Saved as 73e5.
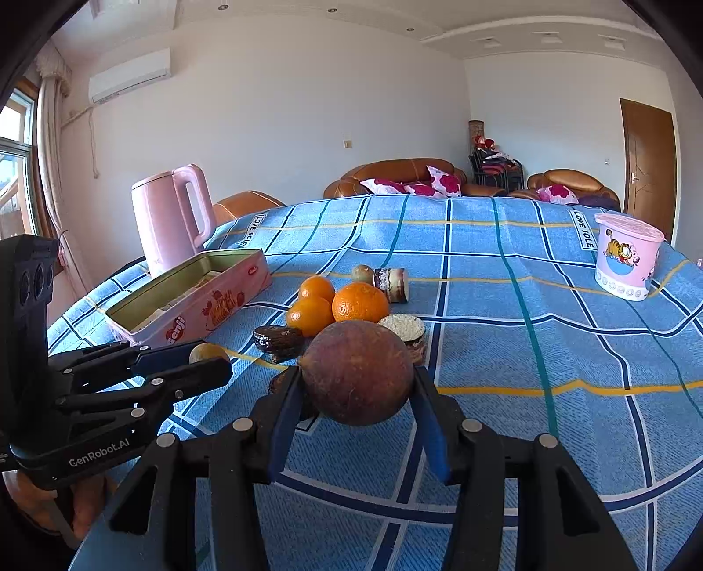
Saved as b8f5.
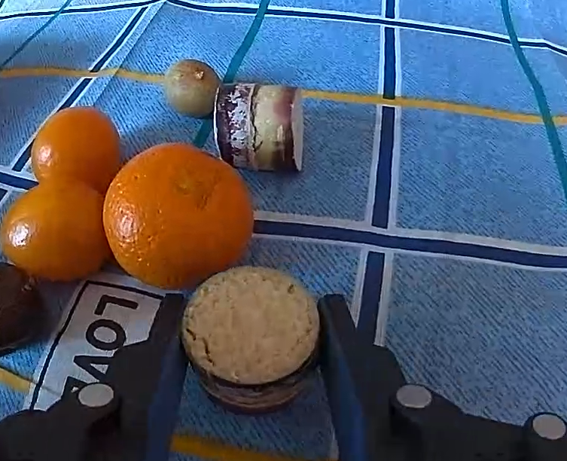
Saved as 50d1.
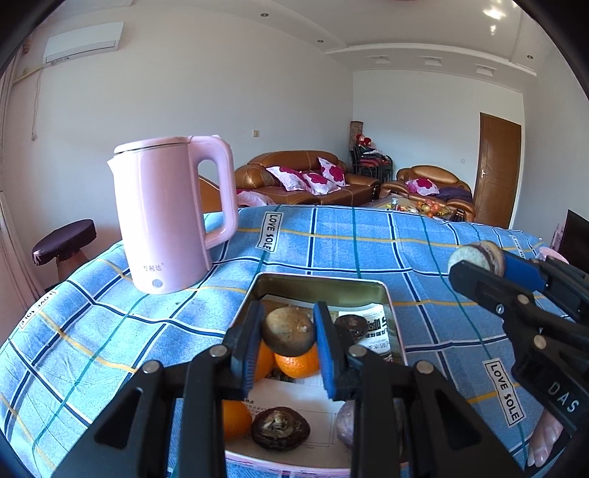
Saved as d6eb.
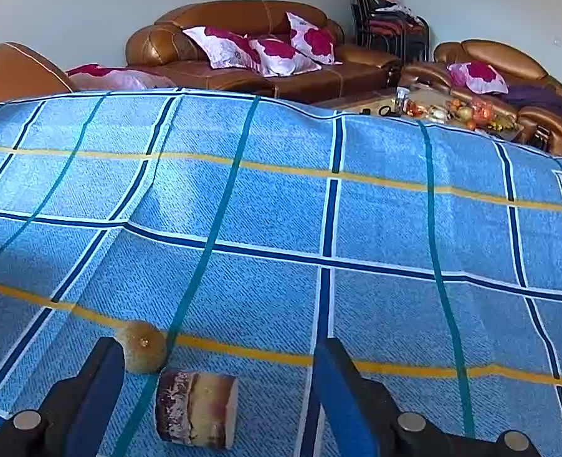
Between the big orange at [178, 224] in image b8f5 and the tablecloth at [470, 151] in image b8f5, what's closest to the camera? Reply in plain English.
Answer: The big orange is the nearer one.
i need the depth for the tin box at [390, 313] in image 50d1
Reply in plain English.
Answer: Looks like 8.1 inches.
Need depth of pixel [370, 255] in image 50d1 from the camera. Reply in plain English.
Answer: 14.6 inches from the camera.
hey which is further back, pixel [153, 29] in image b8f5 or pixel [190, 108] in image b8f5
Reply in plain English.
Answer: Pixel [153, 29] in image b8f5.
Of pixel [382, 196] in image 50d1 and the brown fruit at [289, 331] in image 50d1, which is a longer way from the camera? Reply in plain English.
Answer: The farther one is pixel [382, 196] in image 50d1.
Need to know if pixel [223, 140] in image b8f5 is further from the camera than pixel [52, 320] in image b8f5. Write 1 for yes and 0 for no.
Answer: 1
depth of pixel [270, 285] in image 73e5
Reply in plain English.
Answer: Somewhere near 13.4 inches.
